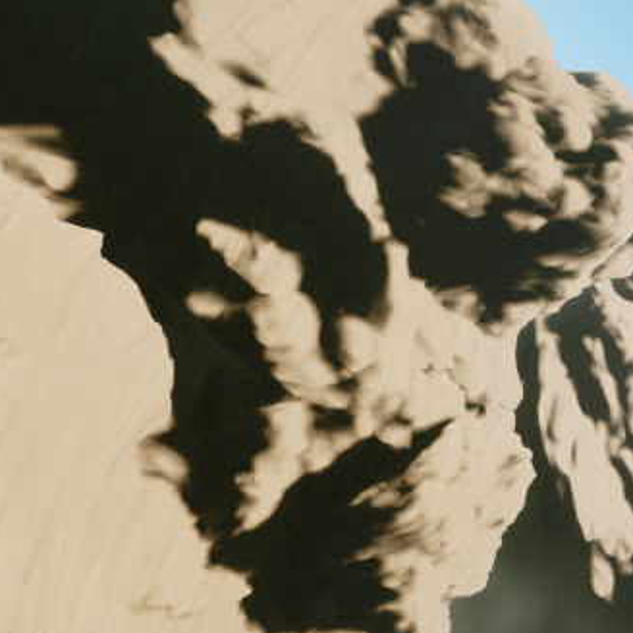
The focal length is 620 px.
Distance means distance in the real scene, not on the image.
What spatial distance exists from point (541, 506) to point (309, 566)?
21.0 metres

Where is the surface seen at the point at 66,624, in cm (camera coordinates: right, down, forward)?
(-697, 874, 2112)

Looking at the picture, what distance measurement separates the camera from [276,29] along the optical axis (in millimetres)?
30155

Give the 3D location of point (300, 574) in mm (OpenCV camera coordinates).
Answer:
(-428, 12403, 33141)

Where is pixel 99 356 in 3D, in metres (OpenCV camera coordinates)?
(-7.46, 1.19, 24.17)

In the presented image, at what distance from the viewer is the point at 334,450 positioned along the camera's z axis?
29.4 m

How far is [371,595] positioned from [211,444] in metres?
12.1

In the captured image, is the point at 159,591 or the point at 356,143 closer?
the point at 159,591

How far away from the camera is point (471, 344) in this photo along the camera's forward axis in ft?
107

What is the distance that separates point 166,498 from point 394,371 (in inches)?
425

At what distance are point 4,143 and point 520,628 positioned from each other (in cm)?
4228

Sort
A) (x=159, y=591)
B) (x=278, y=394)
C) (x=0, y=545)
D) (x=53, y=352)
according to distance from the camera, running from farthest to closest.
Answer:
(x=278, y=394) > (x=159, y=591) > (x=53, y=352) > (x=0, y=545)

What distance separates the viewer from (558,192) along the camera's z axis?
31.1 m

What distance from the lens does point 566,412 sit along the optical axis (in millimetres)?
46806

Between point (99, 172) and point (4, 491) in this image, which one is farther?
point (99, 172)

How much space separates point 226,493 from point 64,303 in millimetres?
10563

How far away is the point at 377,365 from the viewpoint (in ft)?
97.2

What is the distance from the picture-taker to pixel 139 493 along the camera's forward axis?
27590 mm

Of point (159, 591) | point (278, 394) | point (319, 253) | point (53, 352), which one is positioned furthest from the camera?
point (319, 253)

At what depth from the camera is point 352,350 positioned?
29.4 metres

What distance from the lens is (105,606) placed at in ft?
80.2

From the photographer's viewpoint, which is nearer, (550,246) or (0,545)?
(0,545)

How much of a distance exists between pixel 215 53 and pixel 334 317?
537 inches
